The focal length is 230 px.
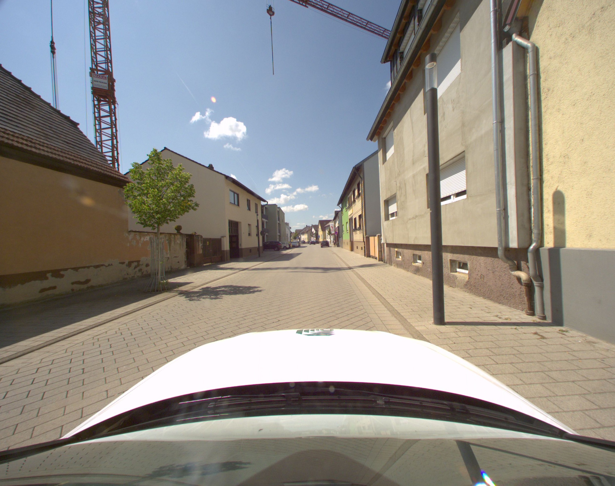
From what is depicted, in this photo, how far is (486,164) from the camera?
15.2 ft

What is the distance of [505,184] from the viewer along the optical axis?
13.7ft

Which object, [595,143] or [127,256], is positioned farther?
[127,256]

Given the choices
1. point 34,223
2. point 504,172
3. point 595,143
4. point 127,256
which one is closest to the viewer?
point 595,143

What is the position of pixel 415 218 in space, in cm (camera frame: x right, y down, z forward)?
(368, -80, 820)

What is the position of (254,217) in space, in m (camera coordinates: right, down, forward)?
(-6.97, -2.86, 27.91)

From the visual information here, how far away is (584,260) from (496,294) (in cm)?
184

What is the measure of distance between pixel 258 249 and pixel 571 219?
28.3 m

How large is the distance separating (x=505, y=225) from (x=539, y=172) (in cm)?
96

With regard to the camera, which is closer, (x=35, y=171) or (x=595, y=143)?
(x=595, y=143)

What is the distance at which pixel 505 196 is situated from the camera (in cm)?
420

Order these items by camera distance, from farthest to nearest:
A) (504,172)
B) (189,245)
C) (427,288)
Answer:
1. (189,245)
2. (427,288)
3. (504,172)

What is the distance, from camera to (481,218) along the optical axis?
4853mm

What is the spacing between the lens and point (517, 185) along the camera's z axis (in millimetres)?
4043

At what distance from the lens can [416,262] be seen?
8908 millimetres

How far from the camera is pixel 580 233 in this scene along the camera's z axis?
127 inches

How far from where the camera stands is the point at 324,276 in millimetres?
9452

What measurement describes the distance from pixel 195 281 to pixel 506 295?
9.82 m

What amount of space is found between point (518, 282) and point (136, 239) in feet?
43.2

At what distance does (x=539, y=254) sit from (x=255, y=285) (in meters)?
7.16

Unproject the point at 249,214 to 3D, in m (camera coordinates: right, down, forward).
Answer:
(-7.08, -3.04, 26.10)

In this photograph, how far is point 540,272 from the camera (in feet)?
12.3

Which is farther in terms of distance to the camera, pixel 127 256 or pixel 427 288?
pixel 127 256
